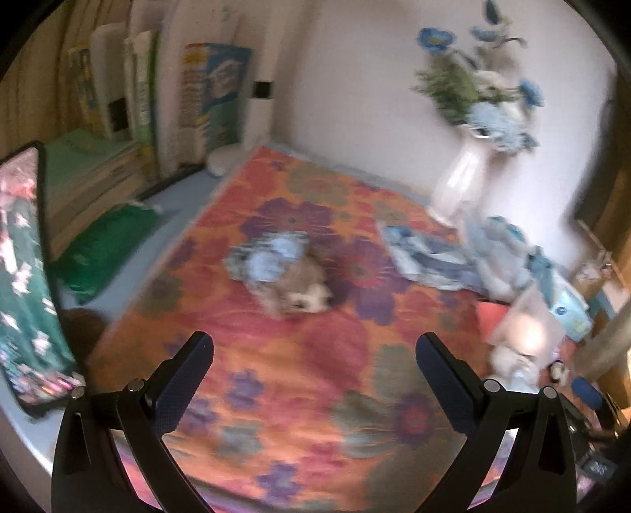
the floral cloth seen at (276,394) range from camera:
5.4 inches
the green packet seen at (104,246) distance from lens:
7.0 inches
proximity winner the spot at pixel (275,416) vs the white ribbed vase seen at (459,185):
The spot at pixel (275,416)
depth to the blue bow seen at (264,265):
6.2 inches
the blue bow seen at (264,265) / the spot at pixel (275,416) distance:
3.9 inches
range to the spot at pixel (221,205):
10.3 inches
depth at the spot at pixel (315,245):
9.9 inches
